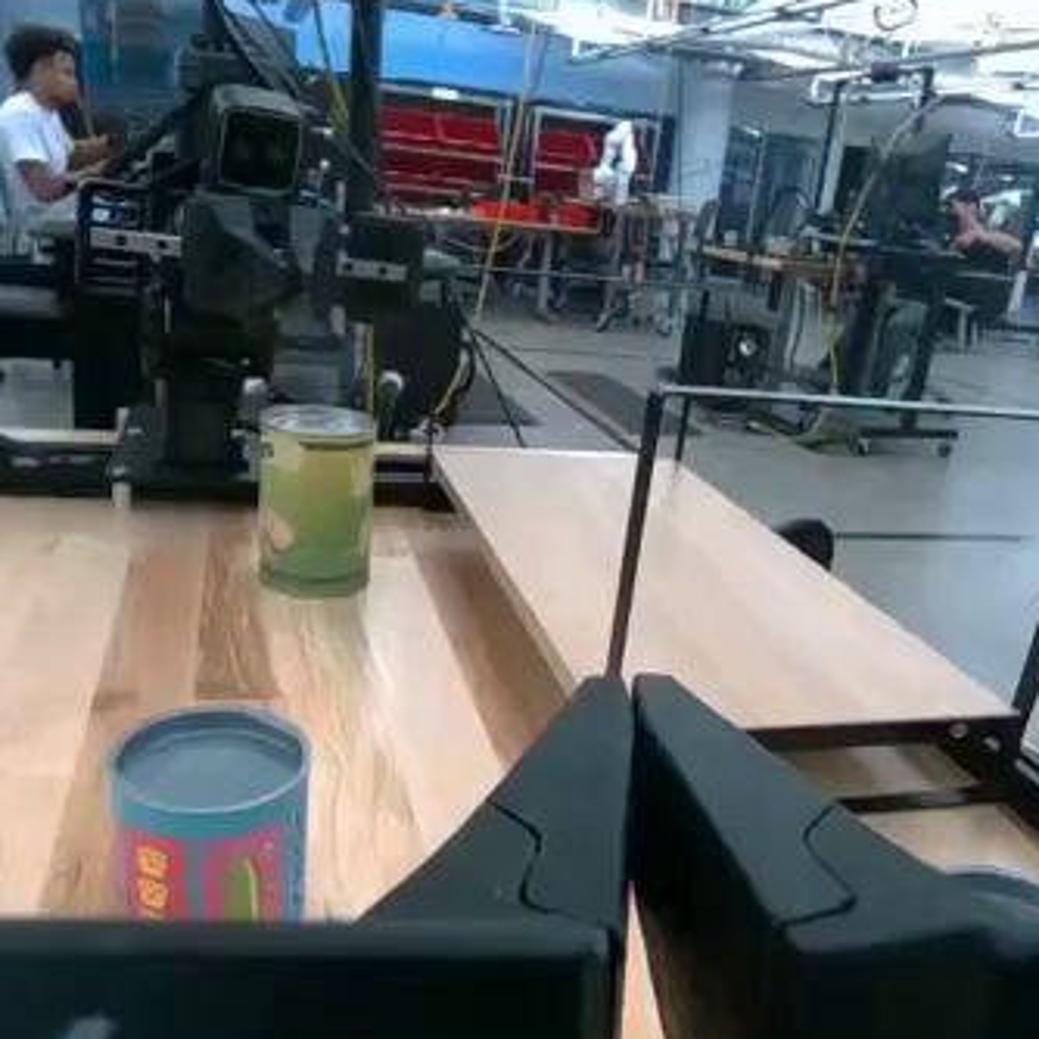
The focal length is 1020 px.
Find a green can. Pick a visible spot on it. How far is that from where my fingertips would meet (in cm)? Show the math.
Where the fingertips would meet: at (631, 724), depth ≈ 10.9 cm
Green can: at (318, 440), depth ≈ 56.5 cm
Ahead = object depth - fingertip depth = 56.5 - 10.9 = 45.6 cm
Right of the fingertips ≈ -13.0 cm
Down from the fingertips ≈ -8.1 cm
Total distance = √(ahead² + right² + down²) = √(45.6² + (-13.0)² + (-8.1)²) = 48.1 cm
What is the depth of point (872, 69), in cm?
440.5
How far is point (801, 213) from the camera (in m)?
4.526
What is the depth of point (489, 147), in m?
4.325
